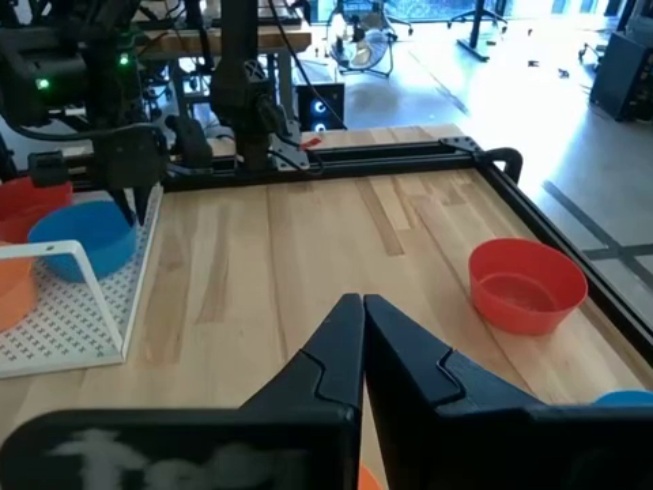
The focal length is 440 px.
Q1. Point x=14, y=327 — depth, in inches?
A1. Its depth is about 18.1 in.

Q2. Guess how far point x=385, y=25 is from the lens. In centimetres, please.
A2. Point x=385, y=25 sits about 414.8 cm away.

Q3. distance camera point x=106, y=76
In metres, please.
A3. Around 0.418 m.

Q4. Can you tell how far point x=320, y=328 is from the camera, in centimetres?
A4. About 8.7 cm.

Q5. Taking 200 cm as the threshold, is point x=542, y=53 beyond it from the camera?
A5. Yes.

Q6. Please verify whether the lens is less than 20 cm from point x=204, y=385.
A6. No.

